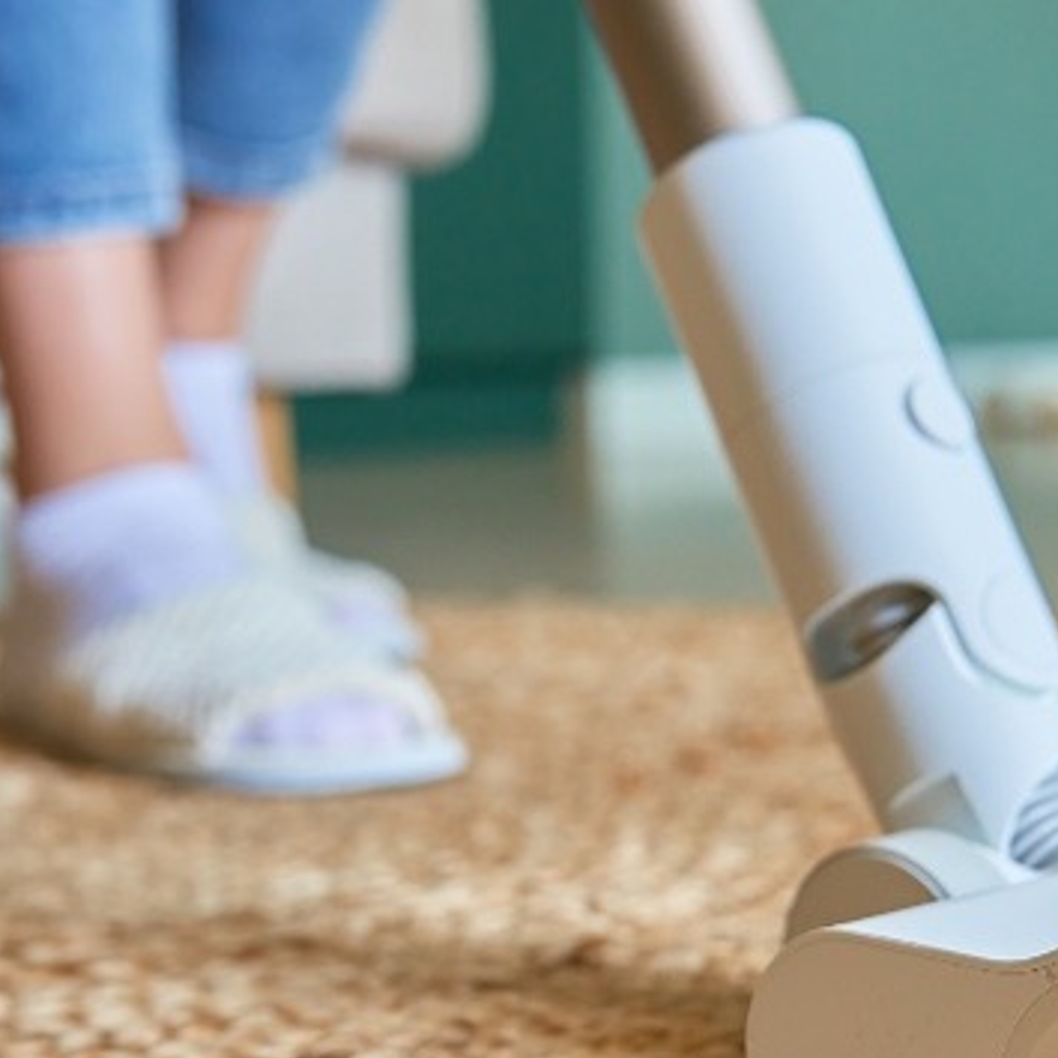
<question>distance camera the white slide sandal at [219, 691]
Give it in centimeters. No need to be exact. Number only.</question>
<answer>181</answer>
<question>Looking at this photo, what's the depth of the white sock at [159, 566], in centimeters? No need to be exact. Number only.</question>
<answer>186</answer>
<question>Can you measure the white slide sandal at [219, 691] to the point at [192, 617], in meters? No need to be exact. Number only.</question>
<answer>0.05</answer>
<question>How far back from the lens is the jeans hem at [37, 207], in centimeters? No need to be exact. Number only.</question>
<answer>182</answer>
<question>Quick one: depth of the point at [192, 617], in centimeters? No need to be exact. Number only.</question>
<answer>184</answer>
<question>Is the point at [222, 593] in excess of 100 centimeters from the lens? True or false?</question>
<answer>true</answer>
